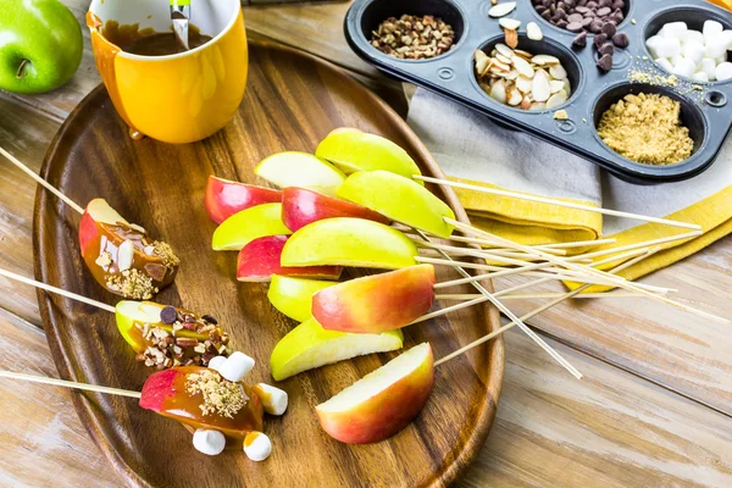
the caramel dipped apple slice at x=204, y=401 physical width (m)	0.031
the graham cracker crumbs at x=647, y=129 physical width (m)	0.060
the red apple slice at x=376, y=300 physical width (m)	0.028
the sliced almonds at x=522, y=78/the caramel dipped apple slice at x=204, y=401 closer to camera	caramel dipped apple slice
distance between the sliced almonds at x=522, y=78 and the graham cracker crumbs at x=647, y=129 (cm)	8.6
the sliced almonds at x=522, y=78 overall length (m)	0.065
